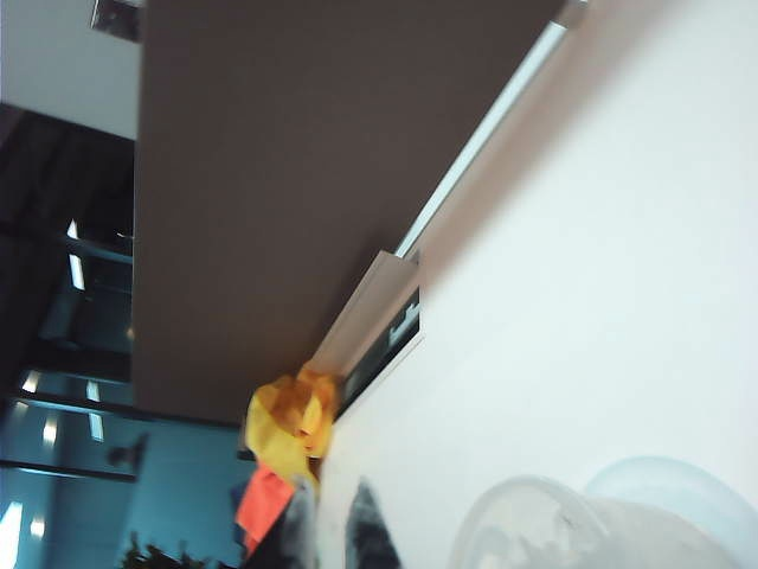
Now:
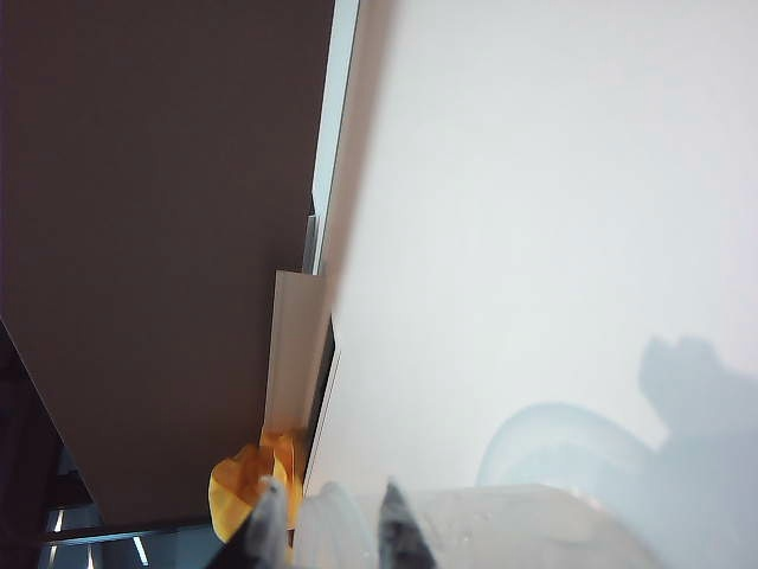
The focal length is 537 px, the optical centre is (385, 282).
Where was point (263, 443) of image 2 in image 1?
[301, 379]
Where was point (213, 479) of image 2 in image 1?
[256, 398]
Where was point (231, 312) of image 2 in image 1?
[322, 267]
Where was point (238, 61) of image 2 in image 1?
[424, 82]
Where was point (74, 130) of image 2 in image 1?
[268, 101]
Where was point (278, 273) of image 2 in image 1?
[382, 251]
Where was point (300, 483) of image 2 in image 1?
[331, 420]
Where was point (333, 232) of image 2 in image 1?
[439, 233]
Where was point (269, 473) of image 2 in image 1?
[301, 406]
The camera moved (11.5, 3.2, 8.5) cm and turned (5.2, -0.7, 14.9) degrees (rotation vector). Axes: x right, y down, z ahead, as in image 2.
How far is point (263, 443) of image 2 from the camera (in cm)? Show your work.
Same point in image 1: (301, 379)
Lens distortion: small
Corrected for the turn = (301, 379) rotated by (-5.2, 0.7, -14.9) degrees = (341, 448)
Disparity in x = 341 - 263 = 78 px
Pixels from centre = 341 - 385 = -44 px
Depth = (focal length * move right - pixels from centre * move ahead) / disparity = (537 * 11.5 - (-44) * 8.5) / 78 = (6175.5 - (-374)) / 78 = 6549.5 / 78 = 84.0 cm
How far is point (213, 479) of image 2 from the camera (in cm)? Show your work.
Same point in image 1: (256, 398)
Lens distortion: small
Corrected for the turn = (256, 398) rotated by (-5.2, 0.7, -14.9) degrees = (301, 479)
Disparity in x = 301 - 213 = 88 px
Pixels from centre = 301 - 385 = -84 px
Depth = (focal length * move right - pixels from centre * move ahead) / disparity = (537 * 11.5 - (-84) * 8.5) / 88 = (6175.5 - (-714)) / 88 = 6889.5 / 88 = 78.3 cm
